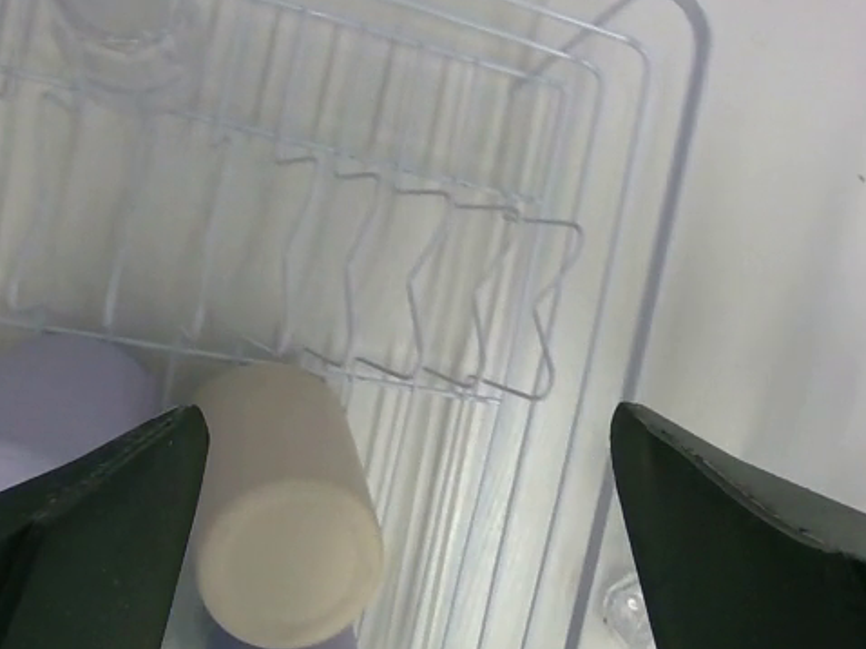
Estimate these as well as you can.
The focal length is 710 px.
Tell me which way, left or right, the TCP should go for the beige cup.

Left

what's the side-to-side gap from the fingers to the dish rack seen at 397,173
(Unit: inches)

Left by 0.2 inches

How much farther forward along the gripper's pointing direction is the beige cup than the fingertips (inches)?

Around 0.5 inches

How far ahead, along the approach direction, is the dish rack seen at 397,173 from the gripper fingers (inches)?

Around 8.9 inches

